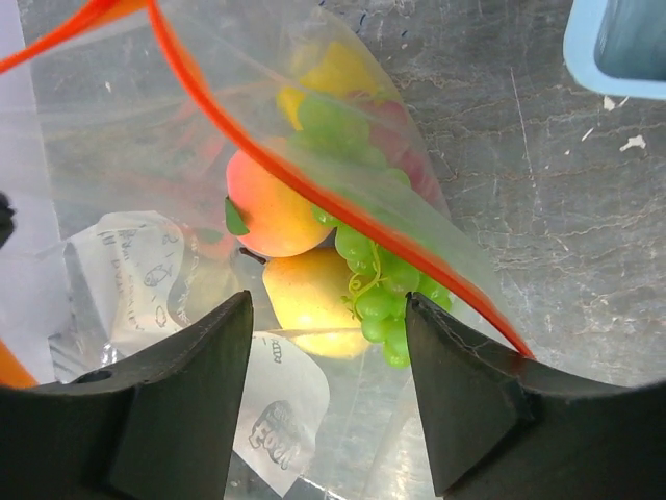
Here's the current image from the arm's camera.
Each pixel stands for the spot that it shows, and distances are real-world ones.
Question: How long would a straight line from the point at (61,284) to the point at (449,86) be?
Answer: approx. 65.4 centimeters

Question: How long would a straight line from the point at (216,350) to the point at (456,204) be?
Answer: approx. 20.9 centimeters

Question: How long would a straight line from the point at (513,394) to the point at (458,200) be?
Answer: approx. 21.9 centimeters

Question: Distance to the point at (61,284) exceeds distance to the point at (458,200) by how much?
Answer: approx. 37.2 centimeters

